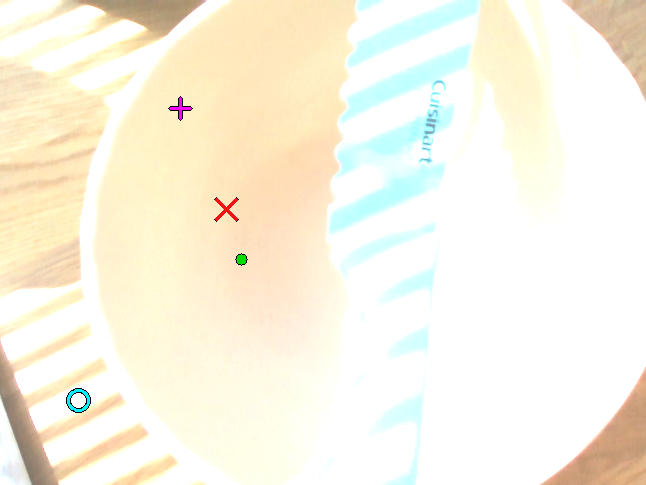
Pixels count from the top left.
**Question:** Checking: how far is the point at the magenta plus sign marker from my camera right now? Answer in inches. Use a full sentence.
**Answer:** The photo places the point at the magenta plus sign marker at a depth of 9.8 inches.

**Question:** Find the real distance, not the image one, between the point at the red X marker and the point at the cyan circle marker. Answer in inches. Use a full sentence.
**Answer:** The estimated distance from the point at the cyan circle marker to the point at the red X marker is 4.2 inches.

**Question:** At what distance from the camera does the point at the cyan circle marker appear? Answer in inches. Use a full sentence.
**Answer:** The photo places the point at the cyan circle marker at a depth of 10.9 inches.

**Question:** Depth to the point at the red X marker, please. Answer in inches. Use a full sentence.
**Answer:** Looking through the camera, the point at the red X marker is about 11.0 inches away.

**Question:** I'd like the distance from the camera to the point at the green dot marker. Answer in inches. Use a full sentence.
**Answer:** From the viewpoint of this photo, the point at the green dot marker is 11.0 inches away.

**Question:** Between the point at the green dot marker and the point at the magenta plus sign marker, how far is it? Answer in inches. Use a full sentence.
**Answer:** The direct distance between the point at the magenta plus sign marker and the point at the green dot marker works out to 2.9 inches.

